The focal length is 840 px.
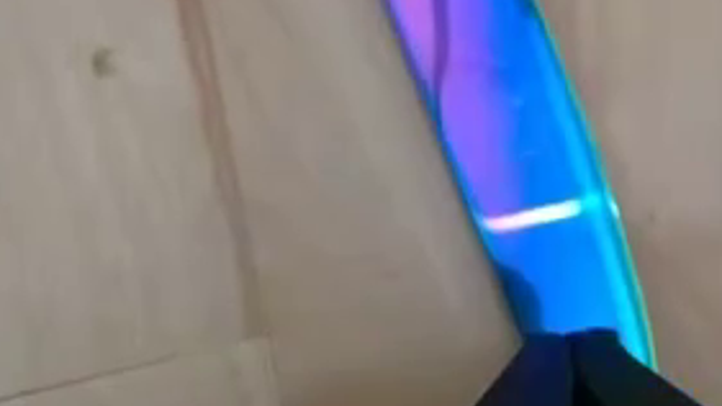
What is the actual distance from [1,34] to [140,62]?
0.063 feet

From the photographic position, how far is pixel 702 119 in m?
0.12

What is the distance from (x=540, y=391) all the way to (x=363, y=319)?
0.04 meters

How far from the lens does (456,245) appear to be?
11.4 cm

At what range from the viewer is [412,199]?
11.5cm

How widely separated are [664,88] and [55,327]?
0.09 m

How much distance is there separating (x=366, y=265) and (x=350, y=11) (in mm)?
37

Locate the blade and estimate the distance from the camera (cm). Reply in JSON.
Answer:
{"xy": [484, 86], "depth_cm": 11.1}

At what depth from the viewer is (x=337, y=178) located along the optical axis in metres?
0.12

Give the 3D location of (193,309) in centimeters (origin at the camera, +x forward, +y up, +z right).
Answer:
(11.4, -1.4, -2.2)

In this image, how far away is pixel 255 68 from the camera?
12.0cm

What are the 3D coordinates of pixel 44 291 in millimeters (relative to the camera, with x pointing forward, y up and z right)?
(116, -12, -41)

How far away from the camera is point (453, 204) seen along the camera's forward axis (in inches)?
4.52

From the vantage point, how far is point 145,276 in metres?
0.12

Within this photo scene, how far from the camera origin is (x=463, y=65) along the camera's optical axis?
0.11 m
